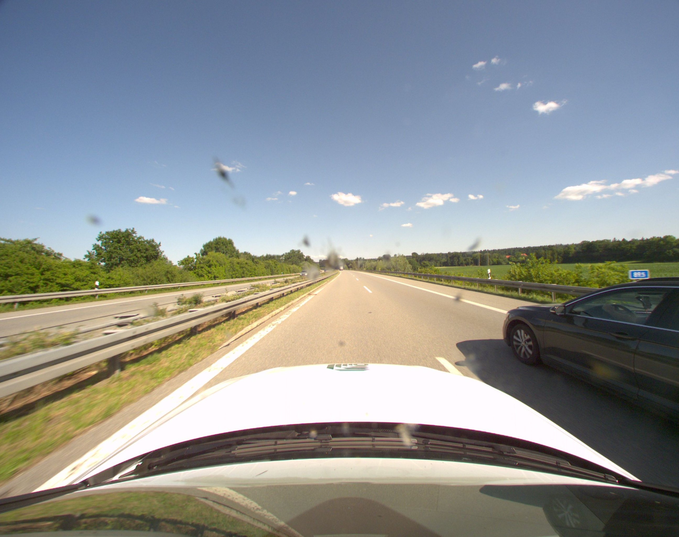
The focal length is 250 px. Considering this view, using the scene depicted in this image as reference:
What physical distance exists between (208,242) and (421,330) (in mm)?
69548

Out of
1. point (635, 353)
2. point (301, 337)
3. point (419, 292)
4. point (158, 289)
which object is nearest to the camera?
point (635, 353)

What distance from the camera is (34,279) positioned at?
1561 centimetres

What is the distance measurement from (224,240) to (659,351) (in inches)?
2899

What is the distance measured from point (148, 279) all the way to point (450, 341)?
28.6m

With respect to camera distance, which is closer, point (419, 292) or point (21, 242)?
point (419, 292)

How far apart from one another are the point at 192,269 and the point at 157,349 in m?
36.9

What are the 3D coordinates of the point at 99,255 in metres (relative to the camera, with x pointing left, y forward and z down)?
(34.45, 35.81, -1.60)

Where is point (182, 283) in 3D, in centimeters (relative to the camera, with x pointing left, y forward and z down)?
(1594, 2512, 160)

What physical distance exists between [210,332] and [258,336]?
47.7 inches

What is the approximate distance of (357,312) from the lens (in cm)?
872

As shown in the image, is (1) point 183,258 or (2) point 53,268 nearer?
(2) point 53,268

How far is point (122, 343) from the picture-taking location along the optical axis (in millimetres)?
3527

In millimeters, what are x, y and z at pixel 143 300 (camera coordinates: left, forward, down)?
(12133, 15366, 2019)

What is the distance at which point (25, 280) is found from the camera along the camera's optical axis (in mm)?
15345

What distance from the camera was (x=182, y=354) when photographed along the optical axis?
4.52m

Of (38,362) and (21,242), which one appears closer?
(38,362)

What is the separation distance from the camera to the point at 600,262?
13.3 m

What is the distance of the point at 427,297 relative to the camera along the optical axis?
12.6m

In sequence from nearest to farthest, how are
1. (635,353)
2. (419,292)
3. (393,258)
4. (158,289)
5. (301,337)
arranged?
(635,353) → (301,337) → (419,292) → (158,289) → (393,258)

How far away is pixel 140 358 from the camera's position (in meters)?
4.40

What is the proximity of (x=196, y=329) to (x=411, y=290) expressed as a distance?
1319cm

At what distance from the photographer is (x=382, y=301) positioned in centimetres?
1161
